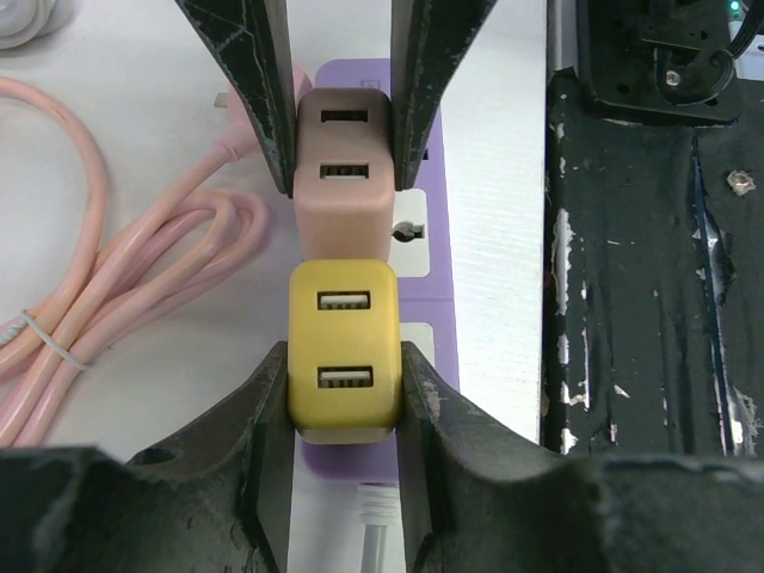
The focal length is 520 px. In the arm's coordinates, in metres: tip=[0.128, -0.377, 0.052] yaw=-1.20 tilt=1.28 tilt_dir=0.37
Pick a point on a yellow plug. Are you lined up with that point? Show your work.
Yellow plug: at (345, 363)
Going straight down, the gripper lands at: (348, 352)
Gap right in the image ≈ 0.000 m
Gap up in the image ≈ -0.012 m
Image right, in the arm's axes = (cos(yaw), sin(yaw)) = (cos(-1.20), sin(-1.20)) = (0.362, -0.932)
Image up, in the arm's axes = (-sin(yaw), cos(yaw)) = (0.932, 0.362)
Move = gap right * image right + gap up * image up = 0.000 * (0.362, -0.932) + (-0.012) * (0.932, 0.362) = (-0.011, -0.004) m
New position = tip + move = (0.128, -0.377) + (-0.011, -0.004) = (0.117, -0.381) m
Length of the move = sqrt((-0.011)^2 + (-0.004)^2) = 0.012 m
Lined up (within 0.02 m)? 0.012 < 0.02, so yes
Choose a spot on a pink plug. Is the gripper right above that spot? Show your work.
Pink plug: at (240, 142)
Going straight down, the gripper lands at: (348, 352)
Gap right in the image ≈ -0.042 m
Gap up in the image ≈ 0.086 m
Image right, in the arm's axes = (cos(yaw), sin(yaw)) = (cos(-1.20), sin(-1.20)) = (0.362, -0.932)
Image up, in the arm's axes = (-sin(yaw), cos(yaw)) = (0.932, 0.362)
Move = gap right * image right + gap up * image up = -0.042 * (0.362, -0.932) + 0.086 * (0.932, 0.362) = (0.065, 0.070) m
New position = tip + move = (0.128, -0.377) + (0.065, 0.070) = (0.193, -0.307) m
Length of the move = sqrt(0.065^2 + 0.070^2) = 0.096 m
Lined up (within 0.02 m)? 0.096 >= 0.02, so no
